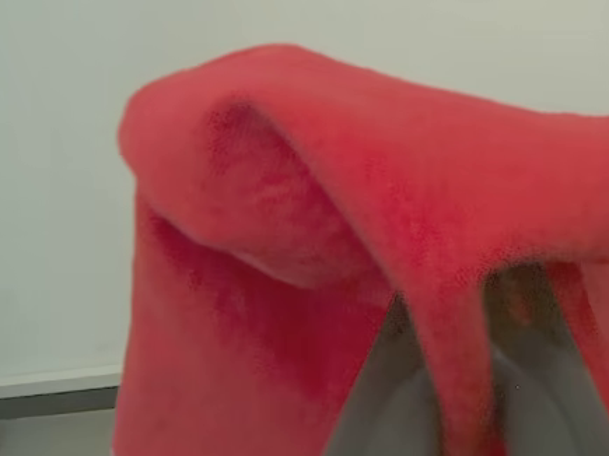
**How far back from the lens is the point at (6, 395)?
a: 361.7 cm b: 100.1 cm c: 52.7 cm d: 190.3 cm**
b

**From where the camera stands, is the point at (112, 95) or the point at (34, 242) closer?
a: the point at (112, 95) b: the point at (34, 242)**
a

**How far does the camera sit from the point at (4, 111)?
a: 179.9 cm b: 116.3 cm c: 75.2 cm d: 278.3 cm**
c

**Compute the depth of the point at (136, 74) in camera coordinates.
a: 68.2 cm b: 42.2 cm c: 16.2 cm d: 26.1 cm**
a

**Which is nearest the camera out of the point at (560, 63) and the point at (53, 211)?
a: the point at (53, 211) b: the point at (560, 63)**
b

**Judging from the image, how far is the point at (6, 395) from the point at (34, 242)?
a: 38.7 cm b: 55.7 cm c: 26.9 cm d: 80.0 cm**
c

